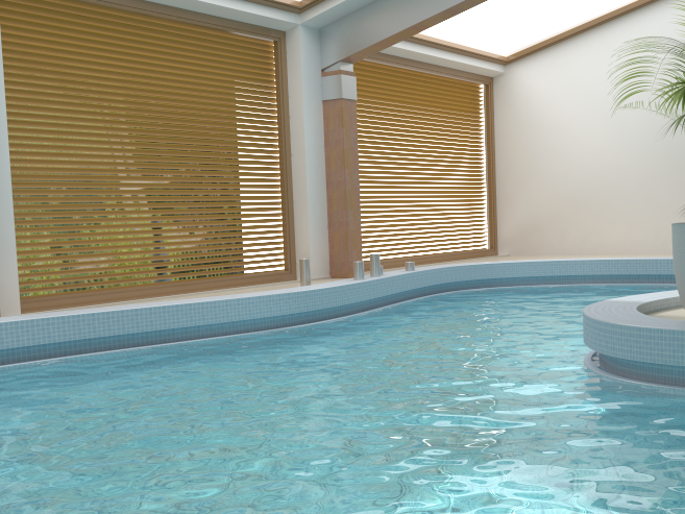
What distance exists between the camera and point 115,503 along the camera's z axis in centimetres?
343

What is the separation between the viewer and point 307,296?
29.0ft

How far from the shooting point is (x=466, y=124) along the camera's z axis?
605 inches

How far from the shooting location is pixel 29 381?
630cm

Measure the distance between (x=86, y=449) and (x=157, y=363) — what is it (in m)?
2.57

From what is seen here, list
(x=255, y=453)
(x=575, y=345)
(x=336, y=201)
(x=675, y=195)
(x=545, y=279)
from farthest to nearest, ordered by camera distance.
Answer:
(x=675, y=195) > (x=545, y=279) > (x=336, y=201) > (x=575, y=345) > (x=255, y=453)

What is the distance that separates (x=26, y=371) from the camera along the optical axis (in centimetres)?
673

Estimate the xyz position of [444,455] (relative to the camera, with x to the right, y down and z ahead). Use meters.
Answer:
(0.43, 0.84, 3.86)

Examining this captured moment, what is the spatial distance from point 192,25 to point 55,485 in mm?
7578

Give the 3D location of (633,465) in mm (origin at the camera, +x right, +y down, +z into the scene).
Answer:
(1145, 821, 3549)

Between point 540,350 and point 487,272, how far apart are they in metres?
5.57

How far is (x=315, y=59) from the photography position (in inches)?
449

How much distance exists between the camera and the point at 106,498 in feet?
11.4

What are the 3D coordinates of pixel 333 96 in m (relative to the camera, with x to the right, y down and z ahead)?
(-0.11, -1.96, 11.40)

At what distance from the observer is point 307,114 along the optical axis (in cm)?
1128

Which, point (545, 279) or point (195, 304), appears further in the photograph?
point (545, 279)

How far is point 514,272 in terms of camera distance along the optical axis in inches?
481

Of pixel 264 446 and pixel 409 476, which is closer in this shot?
pixel 409 476

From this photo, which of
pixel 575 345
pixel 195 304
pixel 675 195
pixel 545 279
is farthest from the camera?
pixel 675 195

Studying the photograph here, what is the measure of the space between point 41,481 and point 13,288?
464 cm

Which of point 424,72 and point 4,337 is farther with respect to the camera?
point 424,72

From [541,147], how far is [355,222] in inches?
195

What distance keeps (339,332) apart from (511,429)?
4.04 metres
